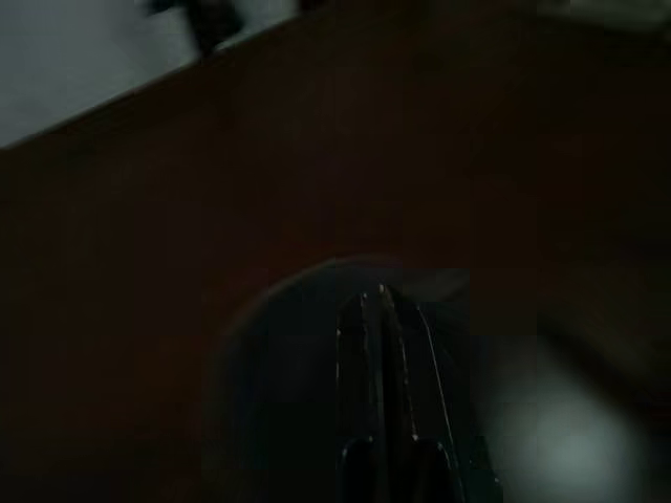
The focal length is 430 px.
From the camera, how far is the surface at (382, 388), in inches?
3.0 inches

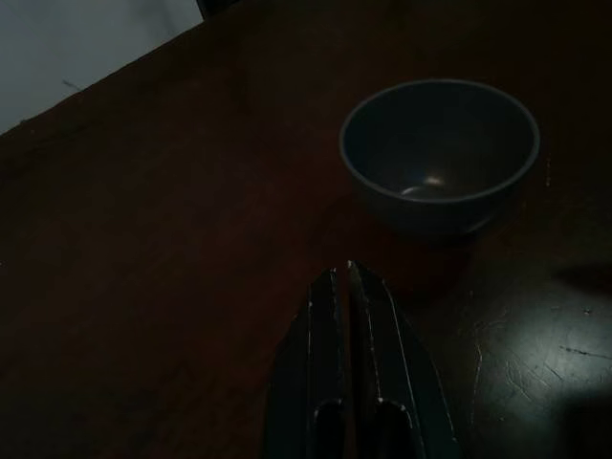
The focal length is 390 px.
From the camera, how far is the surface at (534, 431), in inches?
5.4 inches

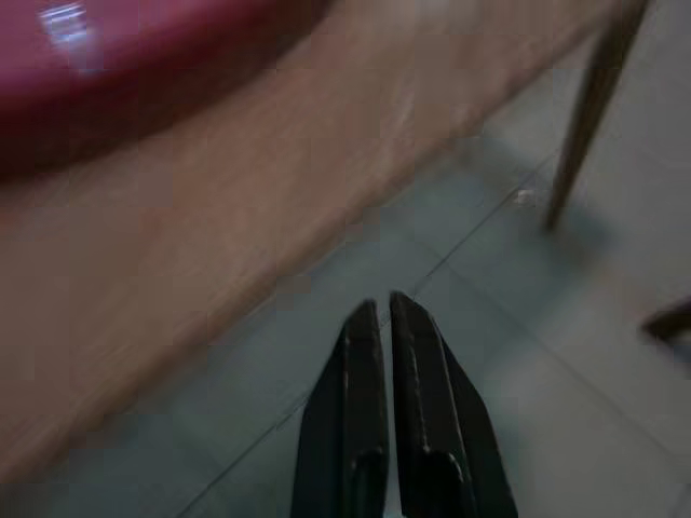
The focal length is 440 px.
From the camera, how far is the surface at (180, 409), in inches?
30.9 inches

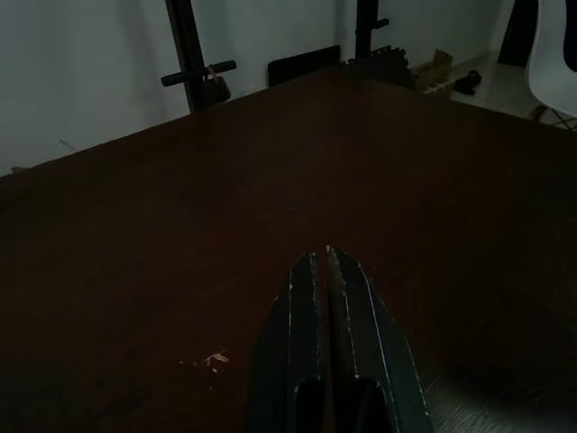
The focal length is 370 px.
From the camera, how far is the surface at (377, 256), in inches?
11.3 inches

